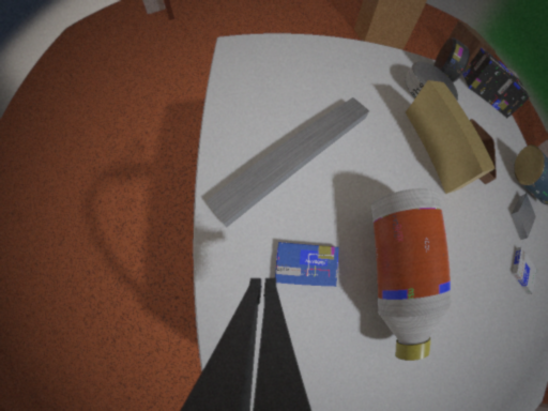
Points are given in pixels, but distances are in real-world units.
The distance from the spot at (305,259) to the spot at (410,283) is 84 mm.
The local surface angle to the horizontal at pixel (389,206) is 62°.
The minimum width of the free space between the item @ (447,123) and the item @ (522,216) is 135 mm.
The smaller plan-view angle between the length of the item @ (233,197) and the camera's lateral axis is 41°.
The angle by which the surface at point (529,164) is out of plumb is 0°.
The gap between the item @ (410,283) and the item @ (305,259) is 31 mm.
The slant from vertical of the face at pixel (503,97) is 0°.
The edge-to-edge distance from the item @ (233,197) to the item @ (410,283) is 69 mm.
